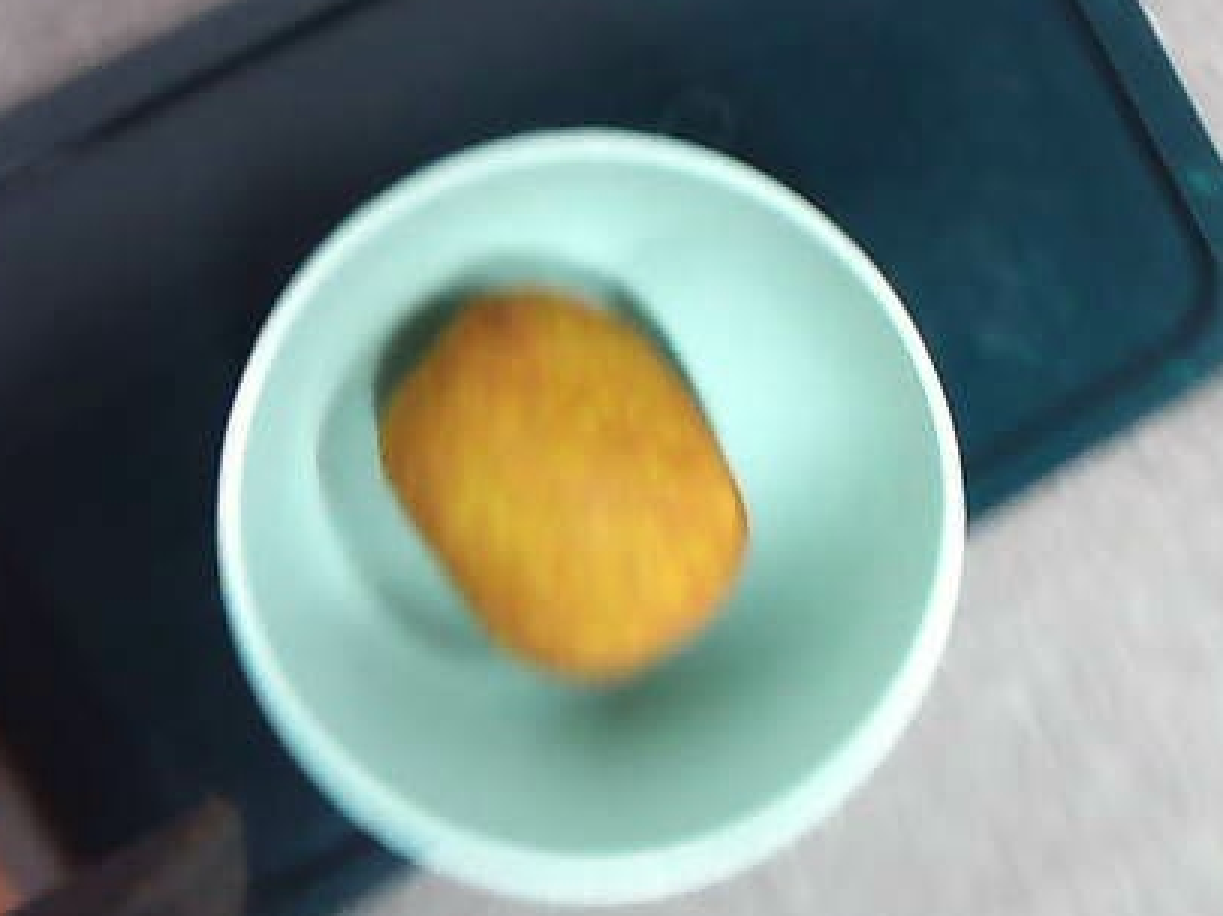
| dist the bowl at (x=881, y=655) to the golden oval fruit at (x=564, y=483) | 63 mm. |
| distance from camera to the golden oval fruit at (x=564, y=483) | 237 mm. |
| object width the golden oval fruit at (x=564, y=483) | 55 mm. |
